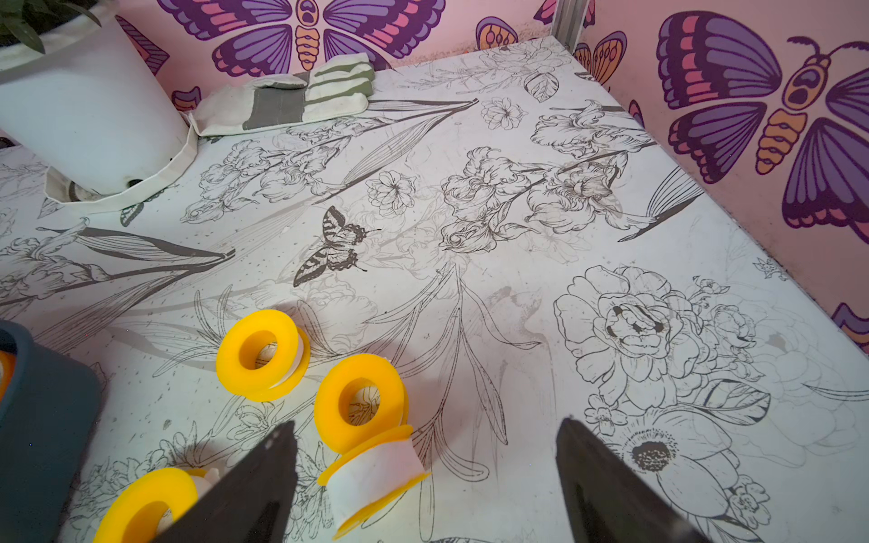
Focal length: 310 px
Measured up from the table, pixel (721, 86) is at 4 centimetres.
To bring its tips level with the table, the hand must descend 12 centimetres.
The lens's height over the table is 23 centimetres.
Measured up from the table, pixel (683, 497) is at 0 centimetres.
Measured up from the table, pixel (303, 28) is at 5 centimetres.
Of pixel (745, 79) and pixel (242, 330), pixel (242, 330) is lower.
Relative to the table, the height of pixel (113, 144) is 5 centimetres.
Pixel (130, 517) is 2 centimetres above the table.
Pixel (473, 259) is 0 centimetres above the table.
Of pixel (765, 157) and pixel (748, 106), pixel (748, 106) is higher.
